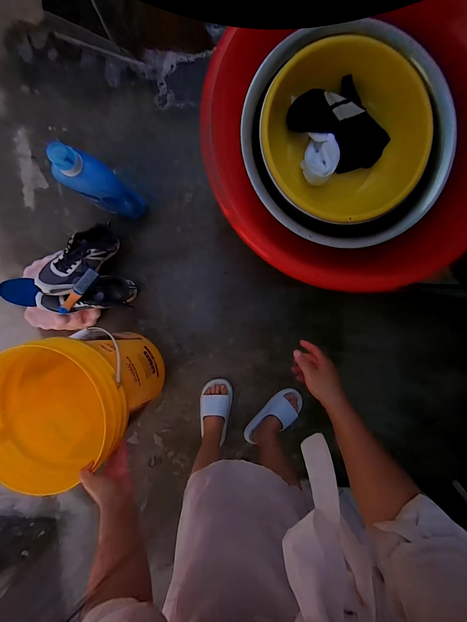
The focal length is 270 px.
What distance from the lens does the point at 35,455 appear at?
0.625 metres

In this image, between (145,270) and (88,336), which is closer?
(88,336)

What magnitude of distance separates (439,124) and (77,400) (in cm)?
107.1

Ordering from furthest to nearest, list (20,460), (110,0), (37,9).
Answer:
(37,9), (110,0), (20,460)

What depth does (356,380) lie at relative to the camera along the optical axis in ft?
3.538

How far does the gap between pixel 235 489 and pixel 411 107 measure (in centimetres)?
95.5

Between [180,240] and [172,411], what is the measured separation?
2.064 feet

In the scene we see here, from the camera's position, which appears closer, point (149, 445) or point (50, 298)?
point (50, 298)

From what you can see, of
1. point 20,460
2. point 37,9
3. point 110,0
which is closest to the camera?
point 20,460

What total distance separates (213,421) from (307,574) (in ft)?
2.583

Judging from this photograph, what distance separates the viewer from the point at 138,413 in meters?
0.711

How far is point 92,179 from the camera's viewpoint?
0.697 m

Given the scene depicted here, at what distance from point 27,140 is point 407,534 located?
4.363 feet

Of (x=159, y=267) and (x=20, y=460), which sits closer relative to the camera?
(x=20, y=460)

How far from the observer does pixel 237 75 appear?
1.743 ft

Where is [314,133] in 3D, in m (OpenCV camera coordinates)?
(0.185, -0.409, 0.612)

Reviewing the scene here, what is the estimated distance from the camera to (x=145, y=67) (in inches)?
33.98

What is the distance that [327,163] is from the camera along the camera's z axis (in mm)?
606

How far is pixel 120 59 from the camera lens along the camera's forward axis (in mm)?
861

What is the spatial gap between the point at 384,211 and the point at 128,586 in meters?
0.813

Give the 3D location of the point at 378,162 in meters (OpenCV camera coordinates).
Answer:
(0.356, -0.364, 0.653)

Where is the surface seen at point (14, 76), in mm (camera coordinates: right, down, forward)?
(-698, -748, 847)

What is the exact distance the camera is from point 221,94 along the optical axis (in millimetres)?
524
